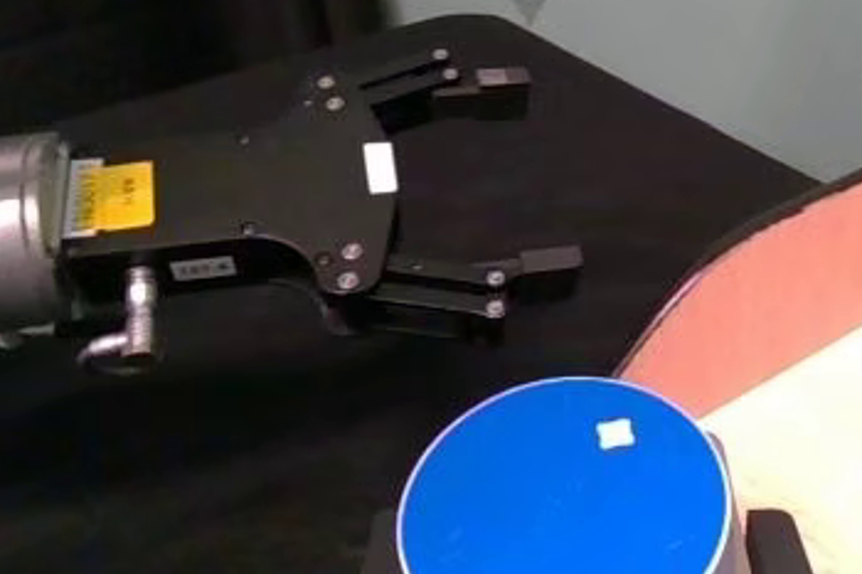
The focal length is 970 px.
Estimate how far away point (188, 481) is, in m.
0.382
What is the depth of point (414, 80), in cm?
32.9
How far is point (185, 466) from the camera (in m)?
0.390
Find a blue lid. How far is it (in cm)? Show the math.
Location: (602, 516)
Opposite edges: (400, 517), (727, 517)
Size in pixels = 727 - 400 = 327 px
True size ≈ 4.6 cm
Distance from the camera = focal length · true size / size in pixels = 970 · 4.6 / 327 = 13.6 cm
